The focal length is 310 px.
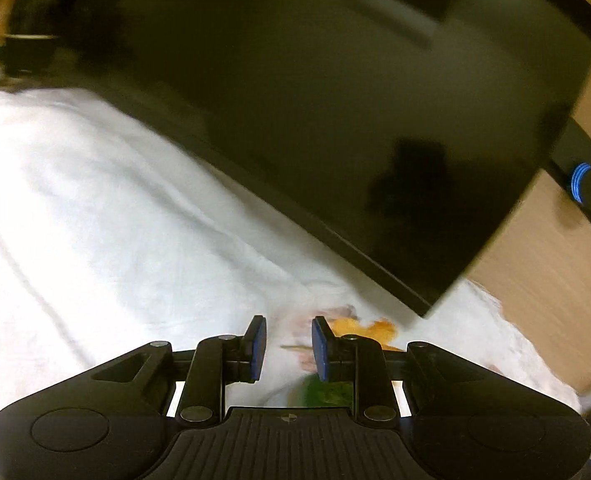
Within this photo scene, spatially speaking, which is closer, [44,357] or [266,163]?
[44,357]

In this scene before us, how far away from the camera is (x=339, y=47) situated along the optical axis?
252mm

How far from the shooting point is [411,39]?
0.225 metres

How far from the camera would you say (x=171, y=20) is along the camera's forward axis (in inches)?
11.58

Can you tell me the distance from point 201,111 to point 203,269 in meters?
0.191

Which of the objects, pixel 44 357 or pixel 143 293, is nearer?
pixel 44 357

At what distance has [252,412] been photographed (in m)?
0.060

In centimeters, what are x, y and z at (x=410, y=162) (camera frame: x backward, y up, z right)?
(-26.3, 7.1, 10.4)

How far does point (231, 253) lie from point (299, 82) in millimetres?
175

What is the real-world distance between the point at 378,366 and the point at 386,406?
18 millimetres

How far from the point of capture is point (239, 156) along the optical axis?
325 mm

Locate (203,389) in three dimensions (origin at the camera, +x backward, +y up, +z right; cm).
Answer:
(-6.8, -3.7, -2.3)

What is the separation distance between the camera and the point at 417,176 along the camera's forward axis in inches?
10.42

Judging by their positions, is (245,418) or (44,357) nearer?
(245,418)

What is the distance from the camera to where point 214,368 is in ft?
0.255

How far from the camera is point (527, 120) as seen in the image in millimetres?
209

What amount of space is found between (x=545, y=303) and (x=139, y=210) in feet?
1.805
